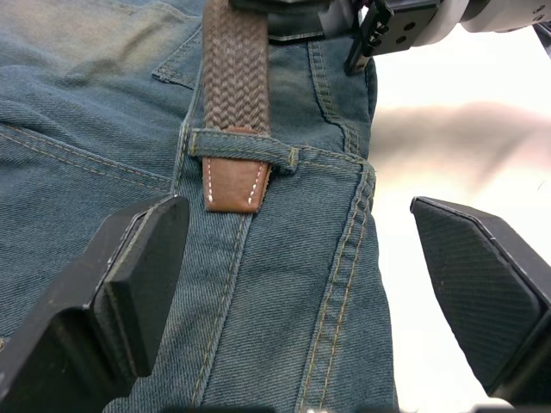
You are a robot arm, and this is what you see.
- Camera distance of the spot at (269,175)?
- 6 inches
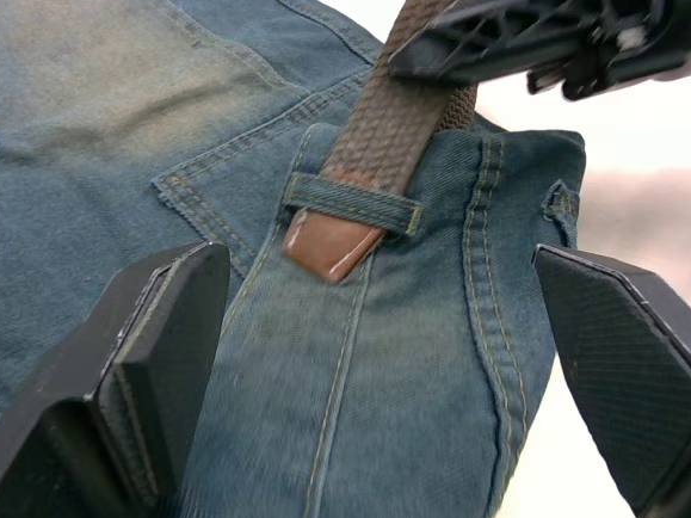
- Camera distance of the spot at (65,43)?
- 9 inches
